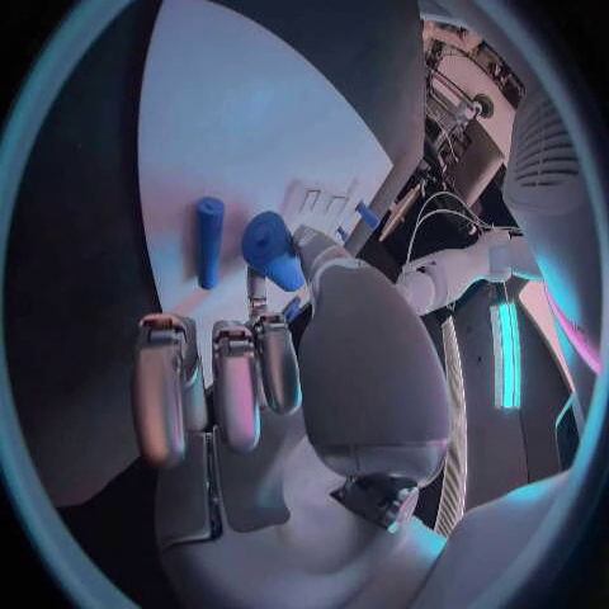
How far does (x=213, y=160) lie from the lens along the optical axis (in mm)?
70

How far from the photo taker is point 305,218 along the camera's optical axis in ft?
0.502

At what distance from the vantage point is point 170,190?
0.062 m

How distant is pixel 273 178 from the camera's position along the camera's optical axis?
0.360 feet

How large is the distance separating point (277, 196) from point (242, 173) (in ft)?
0.130

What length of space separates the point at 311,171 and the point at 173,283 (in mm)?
132

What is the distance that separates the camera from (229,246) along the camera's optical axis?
0.121 meters

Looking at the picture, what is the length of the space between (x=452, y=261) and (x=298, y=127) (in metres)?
0.461

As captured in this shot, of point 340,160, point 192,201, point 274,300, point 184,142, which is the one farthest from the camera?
point 274,300

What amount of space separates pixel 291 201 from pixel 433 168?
0.793 metres

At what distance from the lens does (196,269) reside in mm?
108

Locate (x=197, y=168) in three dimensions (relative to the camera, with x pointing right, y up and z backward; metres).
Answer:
(-0.052, 0.055, -0.066)

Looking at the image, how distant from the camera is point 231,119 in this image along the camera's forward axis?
62mm

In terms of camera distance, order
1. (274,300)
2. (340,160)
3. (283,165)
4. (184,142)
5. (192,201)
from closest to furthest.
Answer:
(184,142), (192,201), (283,165), (340,160), (274,300)

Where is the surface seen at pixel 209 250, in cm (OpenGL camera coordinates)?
(-5.0, 2.3, -8.4)

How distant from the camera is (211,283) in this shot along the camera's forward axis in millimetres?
101

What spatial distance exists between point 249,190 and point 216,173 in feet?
0.093

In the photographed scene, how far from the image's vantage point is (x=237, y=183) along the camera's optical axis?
9.1cm

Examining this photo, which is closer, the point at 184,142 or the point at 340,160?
the point at 184,142

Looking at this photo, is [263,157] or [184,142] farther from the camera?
[263,157]

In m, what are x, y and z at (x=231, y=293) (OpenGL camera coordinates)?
(-0.070, 0.008, -0.164)

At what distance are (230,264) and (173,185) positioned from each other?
0.076 metres
